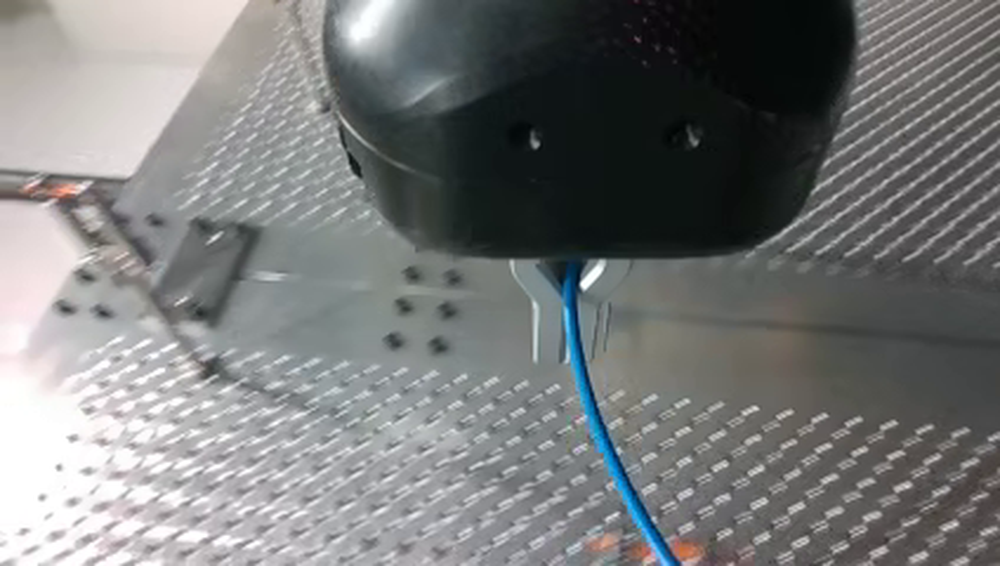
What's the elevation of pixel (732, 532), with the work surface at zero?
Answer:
0.0cm.
